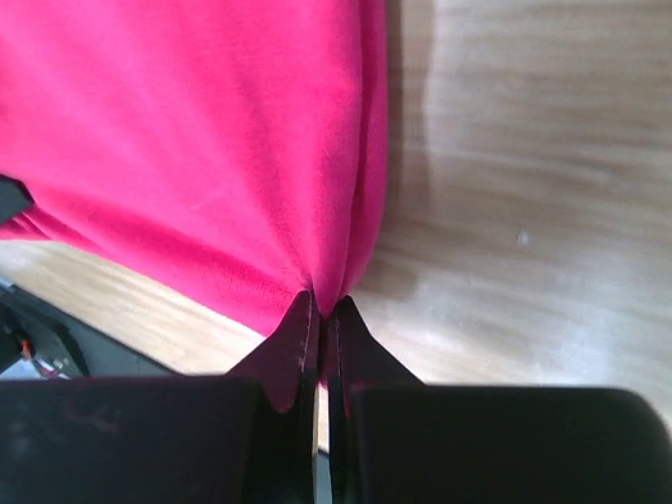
Which lies at the greater depth: the spot at column 576, row 104 or the spot at column 51, row 473?
spot at column 576, row 104
What is the direct line distance between the spot at column 350, row 148 and the spot at column 246, row 71, in inches?
1.3
Tell me how far it is between the spot at column 441, row 7 and the spot at column 576, row 104. In inches, please.
1.2
2 inches — is the spot at column 441, row 7 closer than that to the camera? Write 1 for yes and 0 for no.
0
The spot at column 340, row 96 is how far from the camera, in inches?
4.4
Is the spot at column 350, row 148 less than 2 inches from the camera? Write 1 for yes and 0 for no.
0
Is it the spot at column 246, row 71 or the spot at column 250, row 284 that's farther from the camera?
spot at column 250, row 284
Judging from the image, how far is the spot at column 250, row 284 from the spot at column 51, row 473, in inches?
5.3
